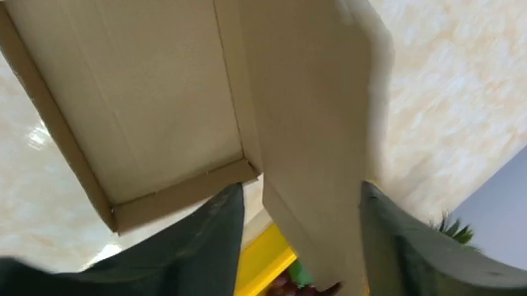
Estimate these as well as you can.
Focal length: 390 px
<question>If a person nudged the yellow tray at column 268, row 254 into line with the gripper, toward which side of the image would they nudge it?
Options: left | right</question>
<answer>right</answer>
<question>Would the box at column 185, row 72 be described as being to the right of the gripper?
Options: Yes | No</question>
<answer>No</answer>
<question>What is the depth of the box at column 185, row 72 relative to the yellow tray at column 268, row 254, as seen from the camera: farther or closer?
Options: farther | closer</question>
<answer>closer</answer>
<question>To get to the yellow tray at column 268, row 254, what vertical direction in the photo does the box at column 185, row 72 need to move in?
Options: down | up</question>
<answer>down</answer>
